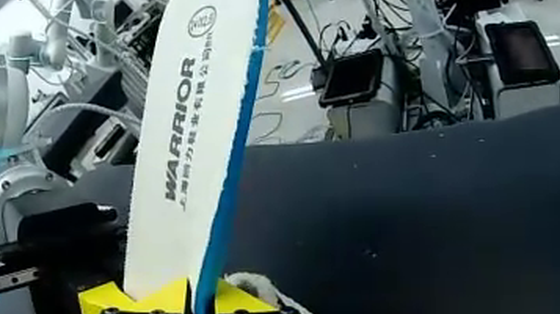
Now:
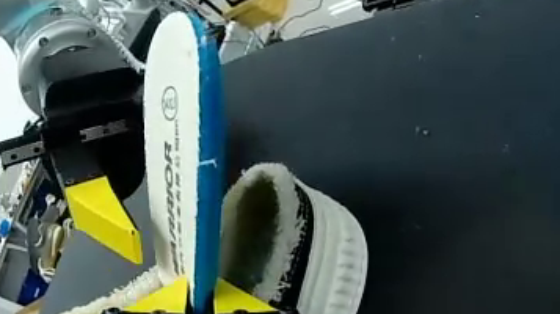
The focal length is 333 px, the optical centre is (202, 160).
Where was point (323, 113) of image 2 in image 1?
[284, 225]
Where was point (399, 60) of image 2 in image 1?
[358, 187]
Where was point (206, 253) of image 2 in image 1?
moved
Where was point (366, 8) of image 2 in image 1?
[322, 104]
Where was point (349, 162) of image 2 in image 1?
[304, 272]
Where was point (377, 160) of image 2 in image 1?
[330, 274]
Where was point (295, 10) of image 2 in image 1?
hidden
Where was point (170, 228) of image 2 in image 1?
moved
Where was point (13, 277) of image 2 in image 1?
out of view
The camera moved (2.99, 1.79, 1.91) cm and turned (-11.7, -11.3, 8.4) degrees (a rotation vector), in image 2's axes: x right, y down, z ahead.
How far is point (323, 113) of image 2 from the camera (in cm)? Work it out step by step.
Match in image 1: (284, 225)
Lens distortion: too large to triangulate
Estimated depth: about 20.3 cm
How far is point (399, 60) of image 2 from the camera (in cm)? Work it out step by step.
Match in image 1: (358, 187)
Lens distortion: too large to triangulate
Estimated depth: about 16.6 cm
